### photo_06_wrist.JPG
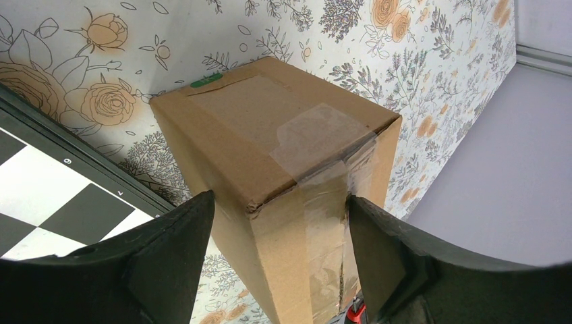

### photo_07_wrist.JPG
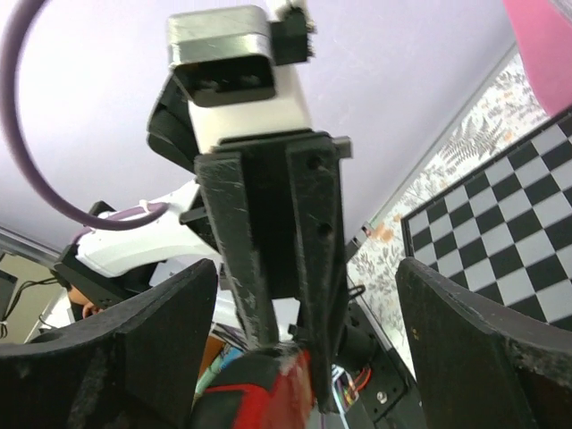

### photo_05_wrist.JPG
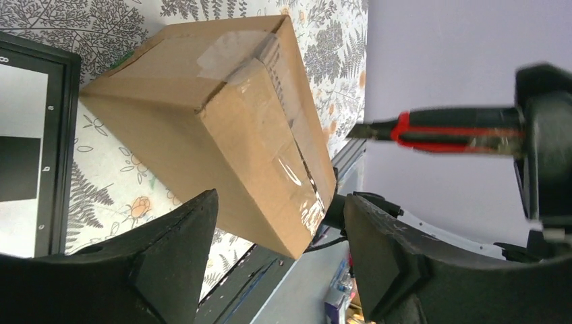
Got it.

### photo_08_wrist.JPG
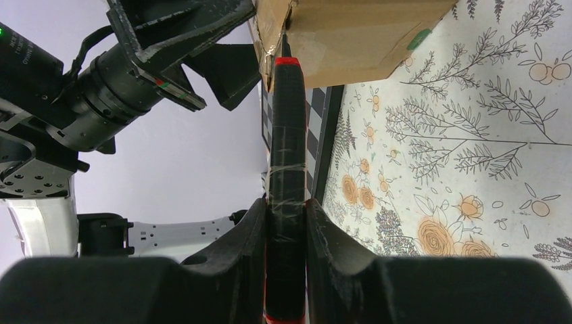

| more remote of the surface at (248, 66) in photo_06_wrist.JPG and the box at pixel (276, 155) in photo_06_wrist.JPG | the surface at (248, 66) in photo_06_wrist.JPG |
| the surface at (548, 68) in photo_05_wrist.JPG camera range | 15 cm |
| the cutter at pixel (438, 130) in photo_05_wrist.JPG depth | 17 cm |
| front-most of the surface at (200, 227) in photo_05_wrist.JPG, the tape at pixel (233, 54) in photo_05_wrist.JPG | the surface at (200, 227) in photo_05_wrist.JPG |
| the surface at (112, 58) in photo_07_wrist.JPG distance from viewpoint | 65 cm |
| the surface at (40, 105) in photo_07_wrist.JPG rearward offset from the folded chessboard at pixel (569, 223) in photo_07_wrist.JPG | 26 cm |
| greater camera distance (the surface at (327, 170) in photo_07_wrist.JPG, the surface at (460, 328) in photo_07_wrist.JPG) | the surface at (327, 170) in photo_07_wrist.JPG |
